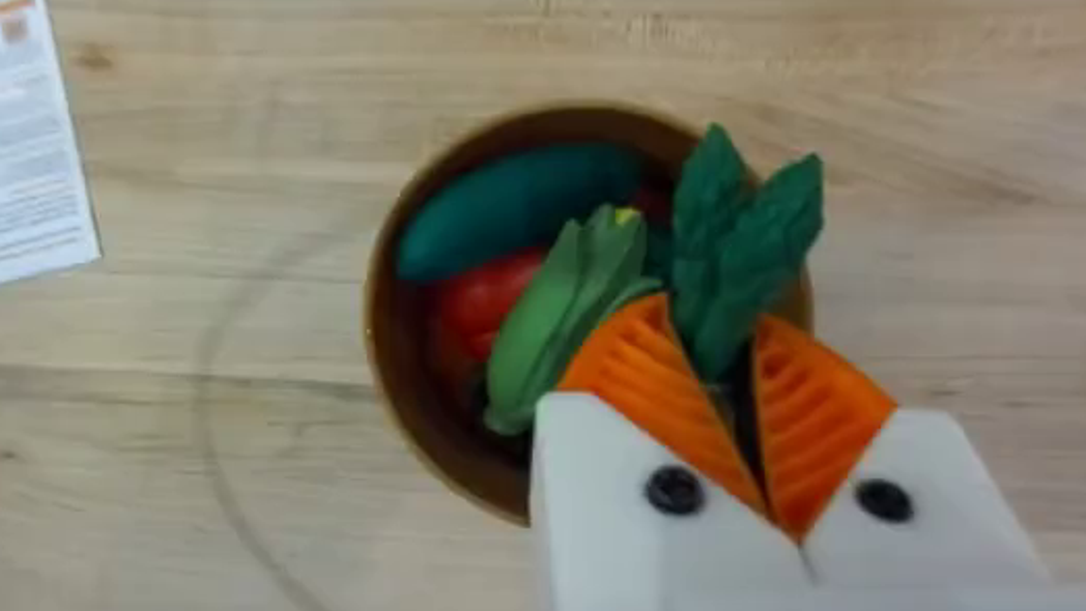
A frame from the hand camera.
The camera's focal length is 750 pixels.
The physical length of the vegetable seen at (500, 210) comes to roughly 0.092 m.
From where the picture was taken, the vegetable seen at (500, 210) is about 0.267 m away.
To fit around the vegetable seen at (500, 210), the fingers should spread 0.033 m.
